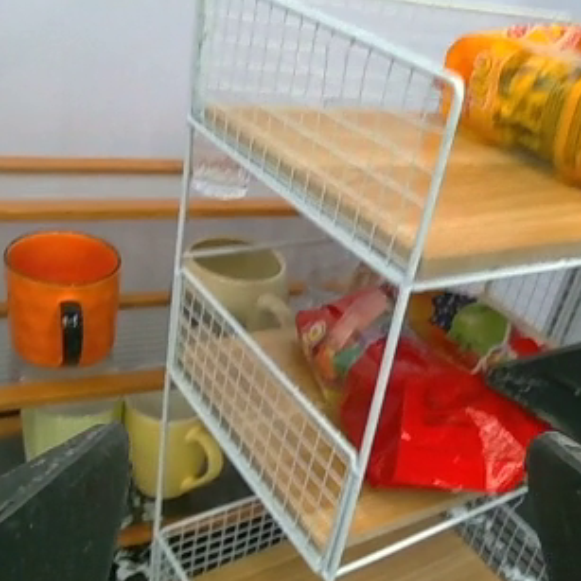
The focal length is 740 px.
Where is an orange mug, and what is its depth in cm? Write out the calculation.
Location: (61, 273)
Edge pixels: (8, 299), (118, 299)
Apparent size = 118 - 8 = 110 px
Real size ~ 8.0 cm
Depth = focal length * real size / apparent size = 740 * 8.0 / 110 = 53.8 cm
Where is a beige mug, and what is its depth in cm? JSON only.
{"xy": [195, 455], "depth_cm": 65.6}
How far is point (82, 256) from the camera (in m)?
0.602
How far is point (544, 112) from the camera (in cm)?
40.5
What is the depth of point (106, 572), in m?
0.129
